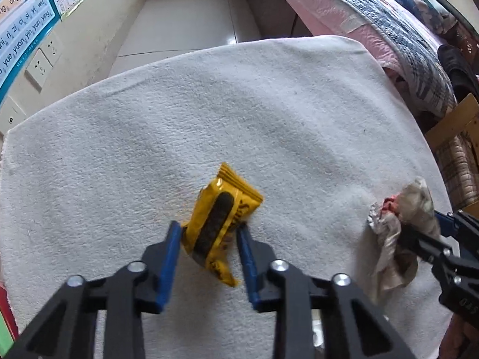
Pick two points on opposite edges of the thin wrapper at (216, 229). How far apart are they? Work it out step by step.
Actual size: about 5.7 cm
Edge pixels: (205, 269), (234, 171)
Size in pixels = sqrt((234 - 205)^2 + (269 - 171)^2) = 102 px
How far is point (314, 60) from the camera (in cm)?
20.6
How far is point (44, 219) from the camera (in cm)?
13.7
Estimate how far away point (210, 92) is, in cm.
18.2
